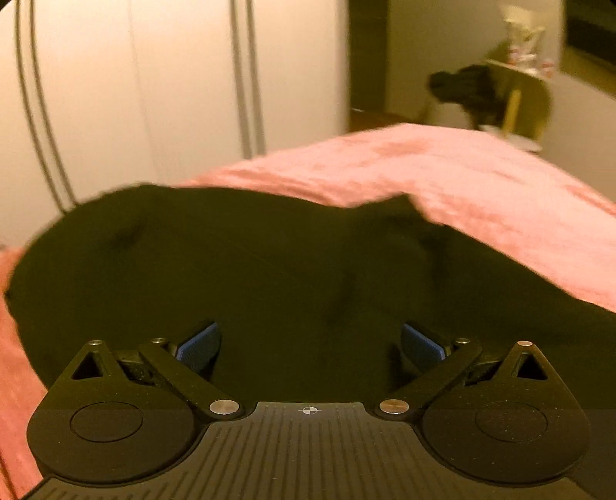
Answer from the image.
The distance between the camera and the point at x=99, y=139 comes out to 719 mm.
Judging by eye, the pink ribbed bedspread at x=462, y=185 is 319 mm from the camera.
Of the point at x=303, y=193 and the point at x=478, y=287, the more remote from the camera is the point at x=303, y=193.
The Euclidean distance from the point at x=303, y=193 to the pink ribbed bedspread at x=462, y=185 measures 201 mm.
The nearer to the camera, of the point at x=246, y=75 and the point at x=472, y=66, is the point at x=246, y=75.
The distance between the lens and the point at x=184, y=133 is 890 mm.
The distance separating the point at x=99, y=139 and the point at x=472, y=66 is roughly 1940 mm.
